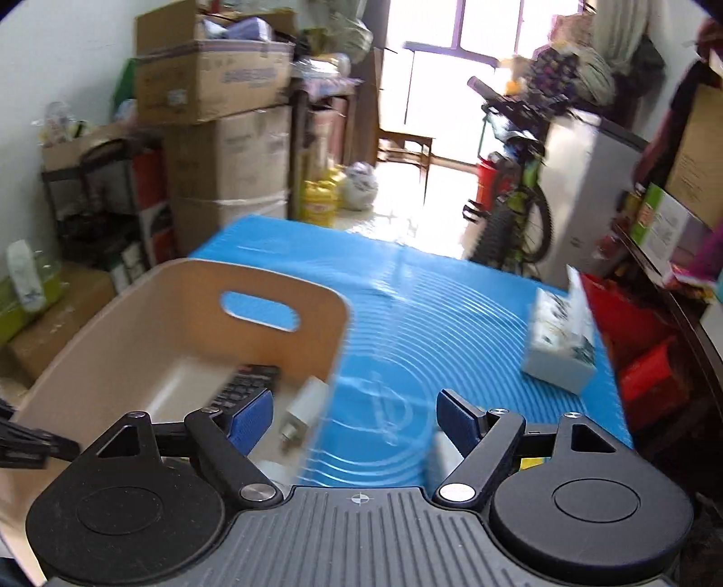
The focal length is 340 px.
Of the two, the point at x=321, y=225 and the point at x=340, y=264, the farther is the point at x=321, y=225.
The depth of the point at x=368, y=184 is 1.75 m.
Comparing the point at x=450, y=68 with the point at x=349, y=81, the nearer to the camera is the point at x=349, y=81.
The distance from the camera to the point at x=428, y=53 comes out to 2.25 m.
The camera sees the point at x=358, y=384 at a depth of 0.36 m.
